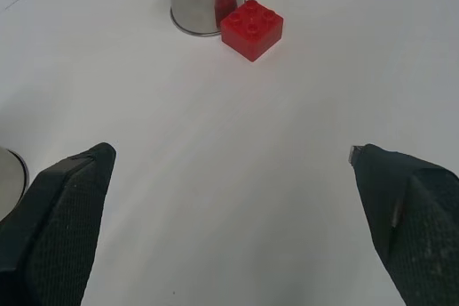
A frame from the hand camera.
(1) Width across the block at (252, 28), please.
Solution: 3.6 centimeters.
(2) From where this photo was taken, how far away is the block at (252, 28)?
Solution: 23.9 centimeters.
